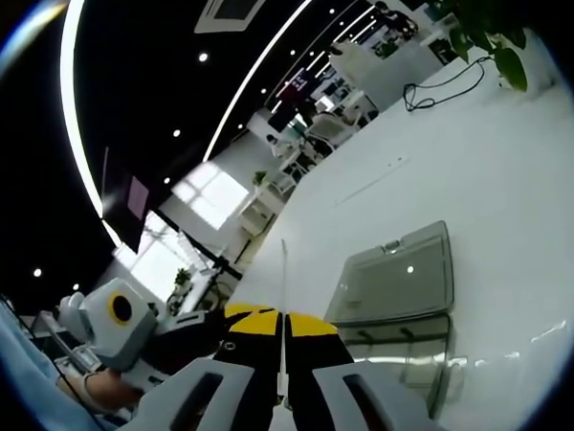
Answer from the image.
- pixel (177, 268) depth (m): 4.06
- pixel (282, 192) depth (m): 3.73
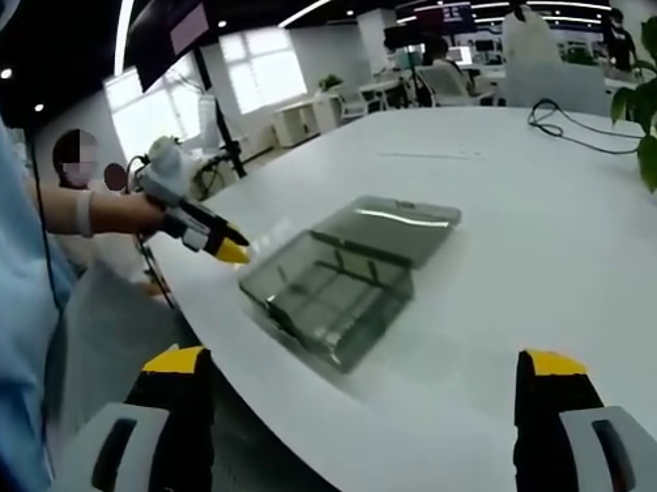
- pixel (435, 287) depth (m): 0.27
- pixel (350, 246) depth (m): 0.31
